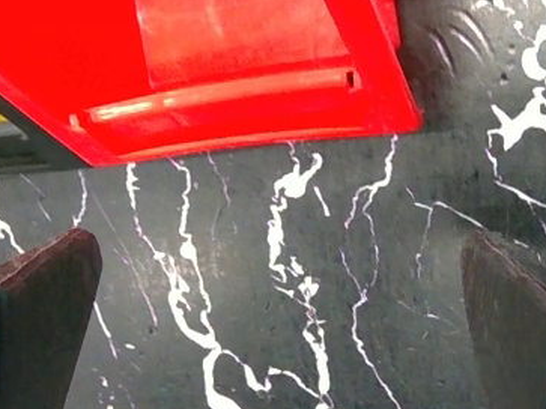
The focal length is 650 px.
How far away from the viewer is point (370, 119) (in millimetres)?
186

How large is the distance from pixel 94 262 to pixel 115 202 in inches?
5.28

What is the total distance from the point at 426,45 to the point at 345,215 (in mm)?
66

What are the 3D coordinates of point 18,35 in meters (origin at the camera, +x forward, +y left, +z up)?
(0.198, 0.076, 0.051)

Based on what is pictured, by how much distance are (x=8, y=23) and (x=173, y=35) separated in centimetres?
6.5

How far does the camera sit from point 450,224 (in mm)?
219

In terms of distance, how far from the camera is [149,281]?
28.1 cm

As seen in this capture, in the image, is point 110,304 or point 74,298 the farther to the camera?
point 110,304

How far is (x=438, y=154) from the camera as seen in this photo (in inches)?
8.48

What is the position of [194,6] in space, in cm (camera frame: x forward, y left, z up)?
(23.7, 2.8, 7.3)

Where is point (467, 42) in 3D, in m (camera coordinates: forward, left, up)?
(0.203, -0.062, 0.052)

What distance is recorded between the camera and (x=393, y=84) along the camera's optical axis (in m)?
0.172

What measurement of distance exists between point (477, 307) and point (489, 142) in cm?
8.9

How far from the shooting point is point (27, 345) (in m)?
0.115

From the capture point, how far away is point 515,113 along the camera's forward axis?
20.2 centimetres

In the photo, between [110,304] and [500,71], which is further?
[110,304]

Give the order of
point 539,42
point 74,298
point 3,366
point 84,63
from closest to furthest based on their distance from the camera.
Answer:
point 3,366 → point 74,298 → point 539,42 → point 84,63

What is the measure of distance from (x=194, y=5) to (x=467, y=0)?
0.321 feet

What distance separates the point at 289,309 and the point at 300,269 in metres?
0.017

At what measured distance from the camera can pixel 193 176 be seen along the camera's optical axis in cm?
26.0

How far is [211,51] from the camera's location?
239 mm

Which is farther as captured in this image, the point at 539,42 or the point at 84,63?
the point at 84,63

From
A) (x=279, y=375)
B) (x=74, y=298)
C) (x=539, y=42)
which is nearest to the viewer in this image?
(x=74, y=298)
